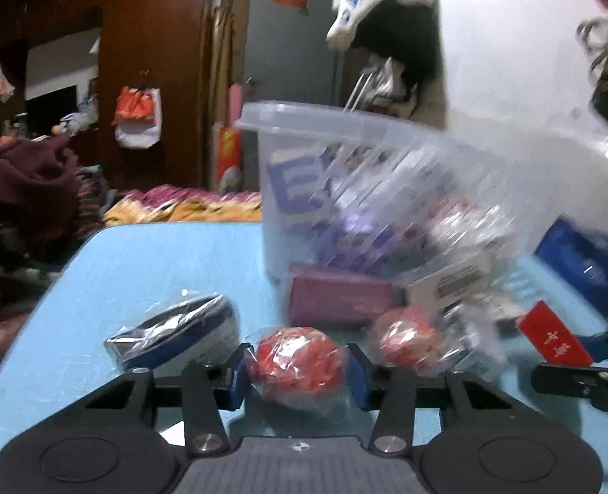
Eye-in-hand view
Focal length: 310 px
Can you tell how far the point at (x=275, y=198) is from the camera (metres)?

0.202 m

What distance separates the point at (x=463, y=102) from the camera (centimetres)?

97.7 cm

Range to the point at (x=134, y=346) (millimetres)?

123 mm

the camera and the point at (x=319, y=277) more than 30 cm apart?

no

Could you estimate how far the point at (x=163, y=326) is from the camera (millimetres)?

134 mm

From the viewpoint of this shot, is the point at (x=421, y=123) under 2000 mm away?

yes

